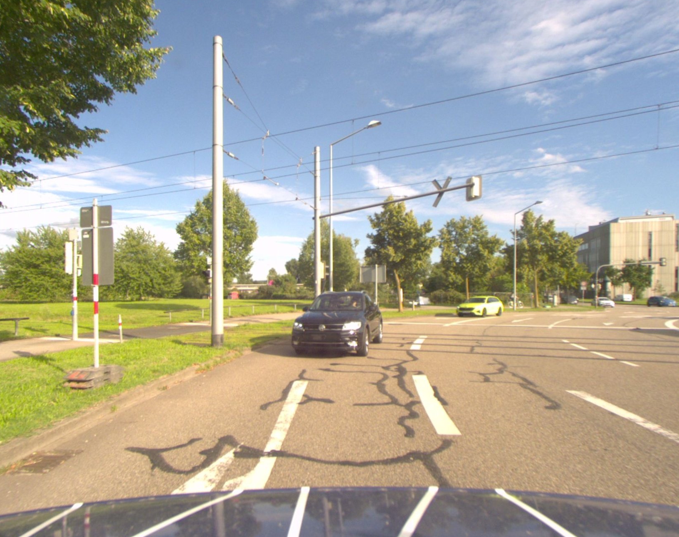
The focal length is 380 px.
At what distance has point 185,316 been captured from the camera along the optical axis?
77.2 feet

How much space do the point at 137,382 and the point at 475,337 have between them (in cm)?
1179

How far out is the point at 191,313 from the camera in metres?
25.5

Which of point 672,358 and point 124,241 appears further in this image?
point 124,241

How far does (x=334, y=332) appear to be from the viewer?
31.0 ft

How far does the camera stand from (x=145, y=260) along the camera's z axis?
4683 centimetres

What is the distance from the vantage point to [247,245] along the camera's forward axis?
27.1 meters

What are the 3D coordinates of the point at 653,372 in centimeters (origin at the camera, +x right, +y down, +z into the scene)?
(625, 211, 807)

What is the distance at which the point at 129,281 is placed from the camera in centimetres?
4530

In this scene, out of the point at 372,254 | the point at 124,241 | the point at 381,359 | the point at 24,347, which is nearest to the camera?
the point at 381,359

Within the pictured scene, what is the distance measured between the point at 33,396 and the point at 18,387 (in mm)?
1024

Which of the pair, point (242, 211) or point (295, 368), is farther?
point (242, 211)

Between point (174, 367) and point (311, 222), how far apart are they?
1097 cm

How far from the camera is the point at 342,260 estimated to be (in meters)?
38.0

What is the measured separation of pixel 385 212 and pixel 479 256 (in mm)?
11648

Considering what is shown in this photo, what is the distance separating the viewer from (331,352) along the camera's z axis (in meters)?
10.8

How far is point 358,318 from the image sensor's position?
9.81 m

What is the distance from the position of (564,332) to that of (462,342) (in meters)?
5.95

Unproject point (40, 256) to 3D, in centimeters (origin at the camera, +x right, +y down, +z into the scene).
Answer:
(-3425, -141, 4063)

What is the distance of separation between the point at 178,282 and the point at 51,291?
1445 cm

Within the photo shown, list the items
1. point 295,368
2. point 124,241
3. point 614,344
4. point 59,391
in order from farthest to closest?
1. point 124,241
2. point 614,344
3. point 295,368
4. point 59,391

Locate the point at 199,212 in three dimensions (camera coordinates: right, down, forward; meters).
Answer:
(-9.68, -3.83, 25.56)

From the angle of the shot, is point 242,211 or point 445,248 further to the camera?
point 445,248
